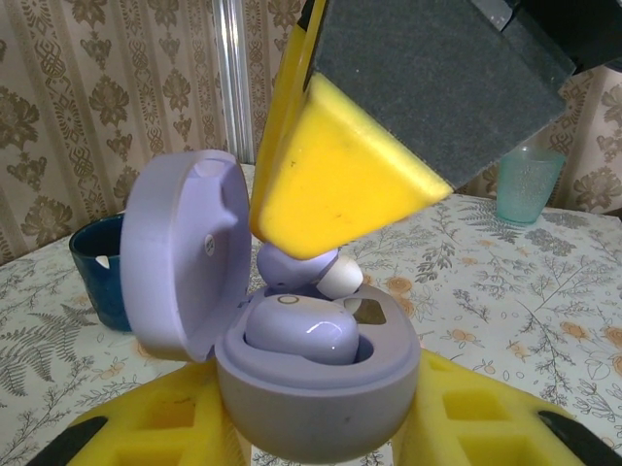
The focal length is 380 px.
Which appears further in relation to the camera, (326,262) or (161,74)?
(161,74)

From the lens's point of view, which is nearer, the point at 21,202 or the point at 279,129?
the point at 279,129

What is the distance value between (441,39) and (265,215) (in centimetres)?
4.8

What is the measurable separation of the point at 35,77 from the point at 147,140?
0.186 meters

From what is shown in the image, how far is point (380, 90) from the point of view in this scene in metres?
0.067

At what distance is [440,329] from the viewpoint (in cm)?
34.7

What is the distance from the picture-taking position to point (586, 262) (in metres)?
0.448

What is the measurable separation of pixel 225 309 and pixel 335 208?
0.036 m

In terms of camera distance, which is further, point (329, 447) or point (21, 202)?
point (21, 202)

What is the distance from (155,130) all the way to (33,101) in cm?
19.8

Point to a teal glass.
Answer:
(530,184)

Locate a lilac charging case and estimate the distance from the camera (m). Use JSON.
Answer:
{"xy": [321, 403], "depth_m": 0.056}

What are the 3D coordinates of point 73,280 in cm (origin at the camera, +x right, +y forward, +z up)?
(-27.1, 42.2, -5.2)

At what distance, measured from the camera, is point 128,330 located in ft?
1.122

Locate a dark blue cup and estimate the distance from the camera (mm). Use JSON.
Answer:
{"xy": [97, 267], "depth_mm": 305}

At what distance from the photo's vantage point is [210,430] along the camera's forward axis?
58mm

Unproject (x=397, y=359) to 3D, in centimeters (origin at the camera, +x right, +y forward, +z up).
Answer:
(1.4, 6.2, -2.1)

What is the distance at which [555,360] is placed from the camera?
1.024 feet

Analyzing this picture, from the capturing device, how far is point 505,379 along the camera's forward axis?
29.6 centimetres

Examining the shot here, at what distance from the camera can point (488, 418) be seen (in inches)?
2.59
